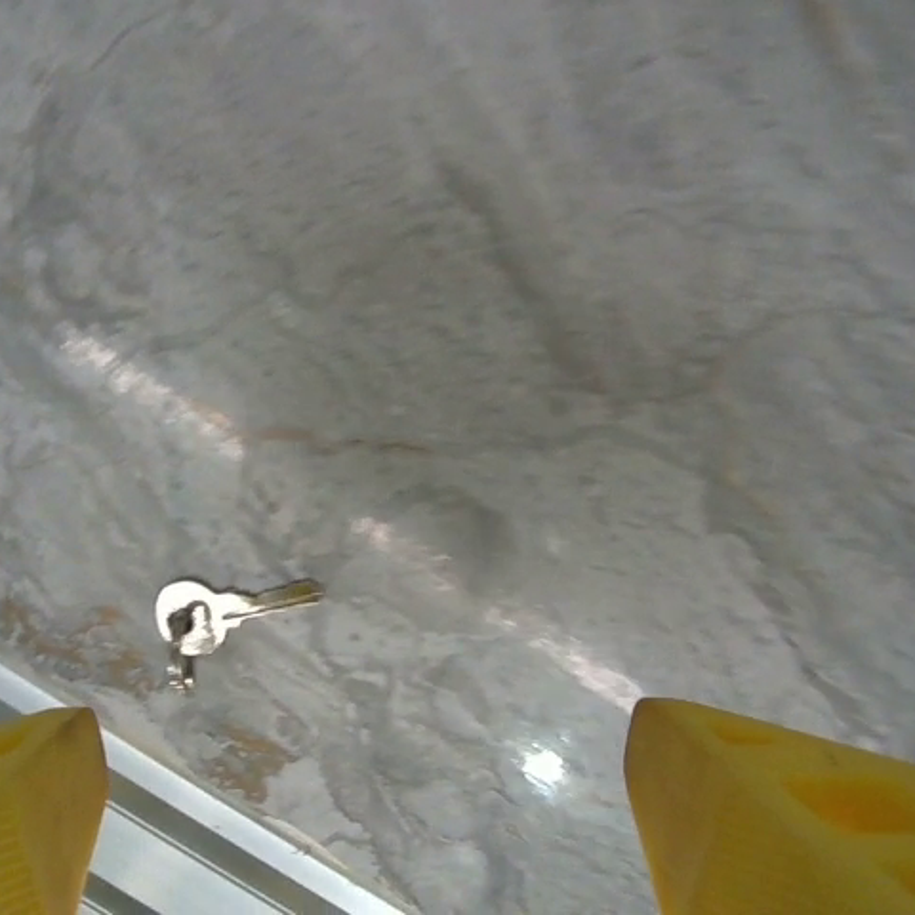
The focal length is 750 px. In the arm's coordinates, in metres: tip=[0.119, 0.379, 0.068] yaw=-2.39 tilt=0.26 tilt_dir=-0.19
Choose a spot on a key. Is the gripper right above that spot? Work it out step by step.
Key: at (214, 609)
Where the gripper would land: (406, 583)
Gap right in the picture: about -0.038 m
Gap up in the picture: about -0.007 m
Picture right, in the arm's axes = (cos(yaw), sin(yaw)) = (cos(-2.39), sin(-2.39)) = (-0.731, -0.683)
Picture up, in the arm's axes = (-sin(yaw), cos(yaw)) = (0.683, -0.731)
Move = gap right * picture right + gap up * picture up = -0.038 * (-0.731, -0.683) + (-0.007) * (0.683, -0.731) = (0.023, 0.031) m
Target = tip + move = (0.119, 0.379) + (0.023, 0.031) = (0.142, 0.410) m
Length of the move = sqrt(0.023^2 + 0.031^2) = 0.039 m
Lined up (within 0.02 m)? 0.039 >= 0.02, so no
